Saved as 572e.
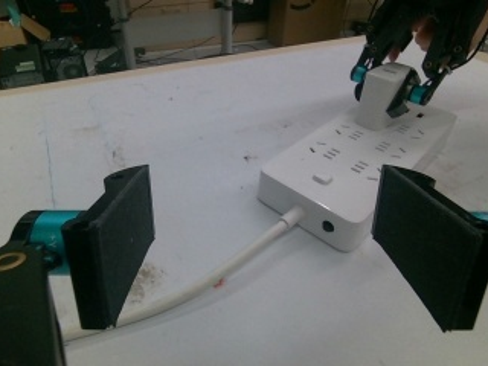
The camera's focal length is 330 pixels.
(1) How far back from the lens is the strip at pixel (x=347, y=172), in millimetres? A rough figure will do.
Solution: 252
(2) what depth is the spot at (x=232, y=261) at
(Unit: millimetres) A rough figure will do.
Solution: 209
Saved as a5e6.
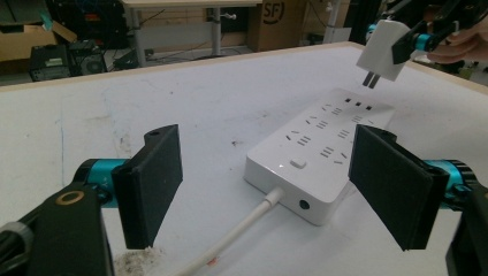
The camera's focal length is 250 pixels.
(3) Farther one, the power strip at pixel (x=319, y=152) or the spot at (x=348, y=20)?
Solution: spot at (x=348, y=20)
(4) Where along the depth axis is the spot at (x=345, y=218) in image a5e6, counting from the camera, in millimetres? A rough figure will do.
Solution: 212
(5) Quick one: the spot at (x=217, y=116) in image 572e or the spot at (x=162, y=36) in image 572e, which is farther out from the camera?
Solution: spot at (x=162, y=36) in image 572e
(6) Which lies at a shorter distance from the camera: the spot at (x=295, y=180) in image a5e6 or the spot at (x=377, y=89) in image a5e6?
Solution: spot at (x=295, y=180) in image a5e6
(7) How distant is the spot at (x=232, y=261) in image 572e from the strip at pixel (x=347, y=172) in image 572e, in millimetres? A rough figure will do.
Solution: 111
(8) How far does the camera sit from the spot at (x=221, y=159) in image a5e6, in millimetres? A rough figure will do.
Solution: 264
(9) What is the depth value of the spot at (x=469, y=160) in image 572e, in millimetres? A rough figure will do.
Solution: 325
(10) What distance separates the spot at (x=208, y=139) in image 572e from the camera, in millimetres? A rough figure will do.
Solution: 337
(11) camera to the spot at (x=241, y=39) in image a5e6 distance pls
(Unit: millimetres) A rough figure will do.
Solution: 2855
